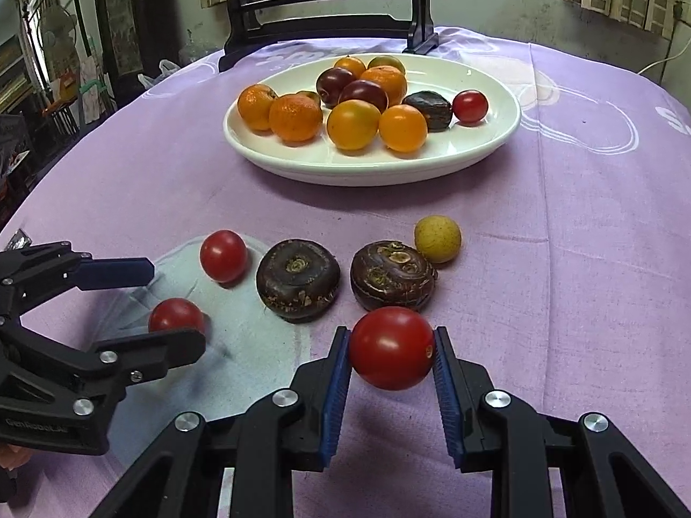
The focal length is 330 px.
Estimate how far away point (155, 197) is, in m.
0.231
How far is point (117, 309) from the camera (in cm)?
16.0
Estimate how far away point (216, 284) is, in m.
0.174
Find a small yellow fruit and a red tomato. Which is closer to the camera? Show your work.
Small yellow fruit: at (437, 232), depth: about 17.0 cm
Red tomato: at (391, 343), depth: about 10.2 cm
Compare the depths: 10.2 < 17.0
Closer: red tomato
